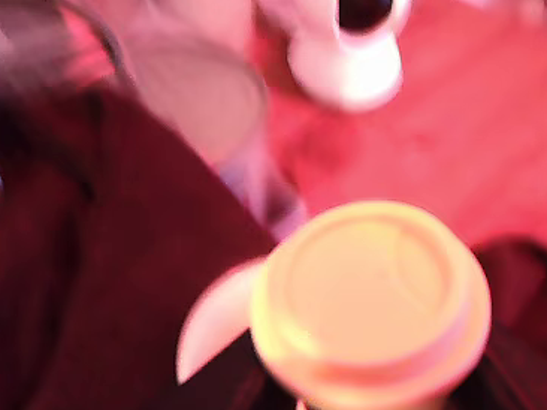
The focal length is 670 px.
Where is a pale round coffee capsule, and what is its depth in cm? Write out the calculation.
Position in the image: (371, 314)
Opposite edges: (286, 385), (457, 238)
Span in pixels = √((457 − 286)² + (385 − 238)²) = 225 px
Real span ≈ 3.3 cm
Distance = focal length × real span ÷ span in pixels = 670 × 3.3 ÷ 225 = 9.8 cm
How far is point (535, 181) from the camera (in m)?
0.443
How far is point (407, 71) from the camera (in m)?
0.525
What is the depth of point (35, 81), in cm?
29.5
